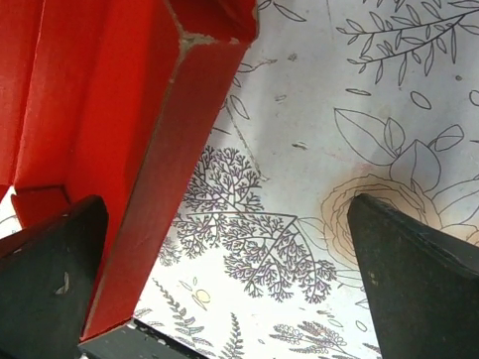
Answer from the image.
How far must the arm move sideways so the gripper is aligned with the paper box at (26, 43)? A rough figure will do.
left by 3 inches

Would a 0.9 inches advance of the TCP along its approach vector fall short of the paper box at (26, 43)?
yes

